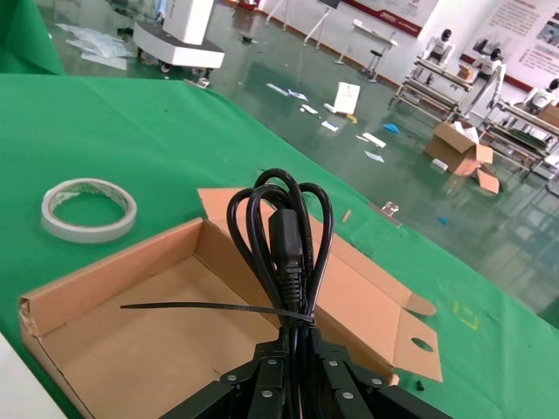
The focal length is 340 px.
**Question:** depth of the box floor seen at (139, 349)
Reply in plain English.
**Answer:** Looking through the camera, the box floor seen at (139, 349) is about 28 centimetres away.

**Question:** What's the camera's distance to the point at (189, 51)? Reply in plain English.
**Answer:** The scene depth at the point at (189, 51) is 287 centimetres.

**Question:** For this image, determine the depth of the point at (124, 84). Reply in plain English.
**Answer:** The camera sees the point at (124, 84) at a depth of 67 centimetres.

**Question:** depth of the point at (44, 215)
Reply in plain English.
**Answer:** Looking through the camera, the point at (44, 215) is about 33 centimetres away.

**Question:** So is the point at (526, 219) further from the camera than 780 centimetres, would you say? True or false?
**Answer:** false

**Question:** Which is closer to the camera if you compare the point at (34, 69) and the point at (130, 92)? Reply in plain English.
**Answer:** In the depth comparison of the point at (34, 69) and the point at (130, 92), the closer one is the point at (130, 92).

